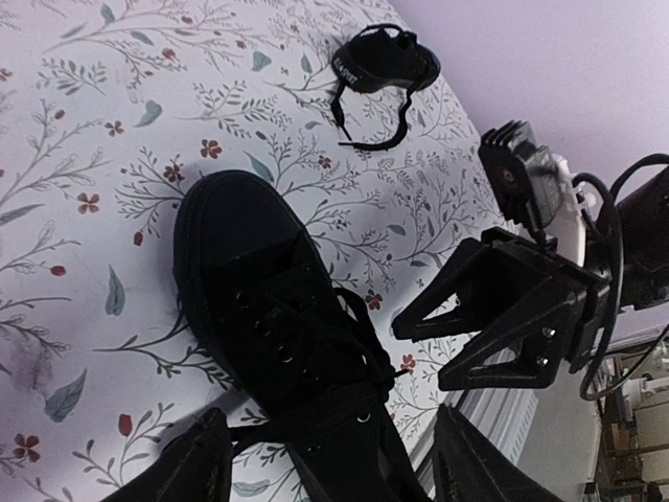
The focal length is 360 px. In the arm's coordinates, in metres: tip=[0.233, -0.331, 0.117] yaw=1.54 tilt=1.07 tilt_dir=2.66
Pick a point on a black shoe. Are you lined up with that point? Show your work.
Black shoe: at (258, 297)
Spot straight below the gripper: (204, 412)
Error right in the picture: about 0.006 m
Error up in the picture: about 0.057 m
Picture right, in the arm's axes = (cos(yaw), sin(yaw)) = (cos(1.54), sin(1.54)) = (0.031, 1.000)
Picture up, in the arm's axes = (-sin(yaw), cos(yaw)) = (-1.000, 0.031)
Move = error right * picture right + error up * picture up = 0.006 * (0.031, 1.000) + 0.057 * (-1.000, 0.031) = (-0.057, 0.008) m
Goal = tip + move = (0.233, -0.331) + (-0.057, 0.008) = (0.176, -0.323) m
Length of the move = sqrt((-0.057)^2 + 0.008^2) = 0.058 m
Lined up (within 0.02 m)? 0.058 >= 0.02, so no
